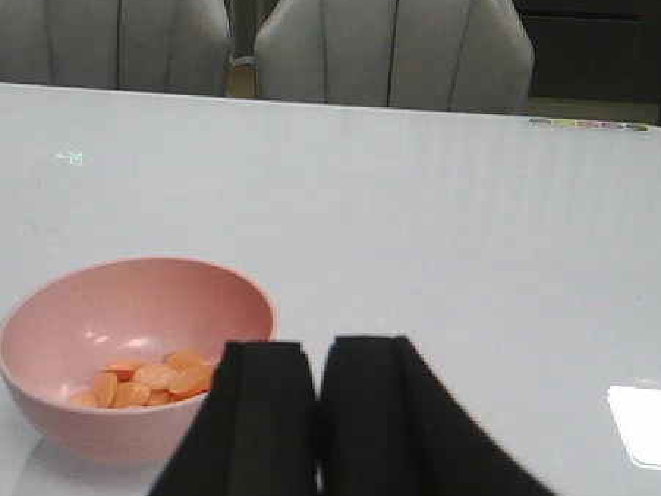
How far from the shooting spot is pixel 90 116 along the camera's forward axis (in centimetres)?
83.2

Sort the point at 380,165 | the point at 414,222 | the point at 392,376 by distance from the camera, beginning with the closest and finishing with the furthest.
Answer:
1. the point at 392,376
2. the point at 414,222
3. the point at 380,165

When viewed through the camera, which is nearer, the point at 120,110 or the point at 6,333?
the point at 6,333

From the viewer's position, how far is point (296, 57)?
1.24 m

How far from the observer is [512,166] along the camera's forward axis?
2.453 feet

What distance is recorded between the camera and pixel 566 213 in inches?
25.60

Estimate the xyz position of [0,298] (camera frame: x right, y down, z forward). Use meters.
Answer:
(-0.220, 0.034, 0.479)

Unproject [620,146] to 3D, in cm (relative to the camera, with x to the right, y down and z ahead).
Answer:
(32.3, -11.4, 81.7)

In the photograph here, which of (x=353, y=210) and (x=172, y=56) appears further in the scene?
(x=172, y=56)

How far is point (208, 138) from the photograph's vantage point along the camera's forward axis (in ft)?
2.57

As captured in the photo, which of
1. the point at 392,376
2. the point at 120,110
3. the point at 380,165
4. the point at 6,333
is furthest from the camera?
the point at 120,110

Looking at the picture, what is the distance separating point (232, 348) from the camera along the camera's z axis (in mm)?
111

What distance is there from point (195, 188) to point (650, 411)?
41.2cm

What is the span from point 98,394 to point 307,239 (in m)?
0.24

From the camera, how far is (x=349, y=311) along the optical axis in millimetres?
488

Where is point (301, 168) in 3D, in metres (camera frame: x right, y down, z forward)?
(-0.029, -0.080, 0.717)

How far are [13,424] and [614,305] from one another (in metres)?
0.39

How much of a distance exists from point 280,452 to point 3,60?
1364 mm

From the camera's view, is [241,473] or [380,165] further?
[380,165]

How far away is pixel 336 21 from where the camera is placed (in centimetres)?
127.1

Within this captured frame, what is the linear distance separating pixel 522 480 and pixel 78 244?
20.42 inches

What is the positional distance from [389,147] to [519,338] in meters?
0.35

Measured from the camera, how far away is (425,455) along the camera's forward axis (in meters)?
0.09
